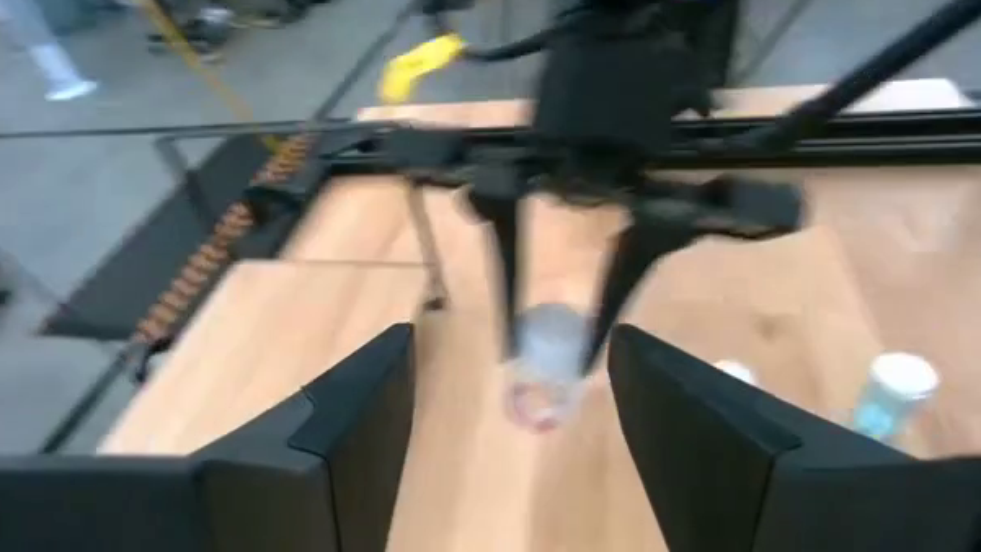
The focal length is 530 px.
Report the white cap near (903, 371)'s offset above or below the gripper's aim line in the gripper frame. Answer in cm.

Down by 10.2 cm

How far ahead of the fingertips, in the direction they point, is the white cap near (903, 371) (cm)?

16.0 cm

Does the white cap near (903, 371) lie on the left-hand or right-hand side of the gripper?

Right

